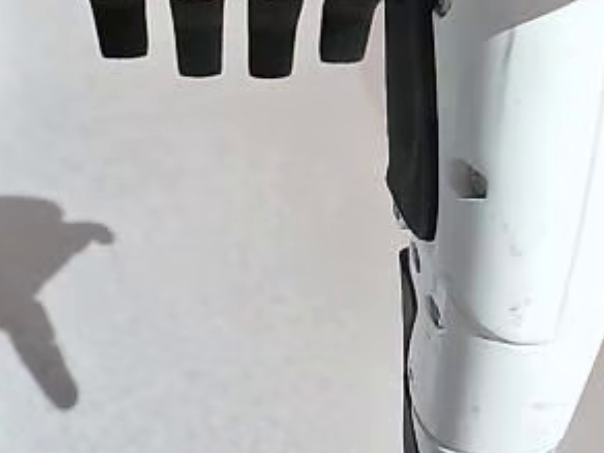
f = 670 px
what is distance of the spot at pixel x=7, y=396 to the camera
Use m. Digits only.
0.484

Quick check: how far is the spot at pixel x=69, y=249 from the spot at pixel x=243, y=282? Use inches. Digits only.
6.0

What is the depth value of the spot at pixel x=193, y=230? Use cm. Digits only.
58.3

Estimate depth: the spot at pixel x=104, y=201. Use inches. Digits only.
21.6

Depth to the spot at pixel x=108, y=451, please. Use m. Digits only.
0.511

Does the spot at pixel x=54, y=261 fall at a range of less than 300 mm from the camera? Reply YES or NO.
NO

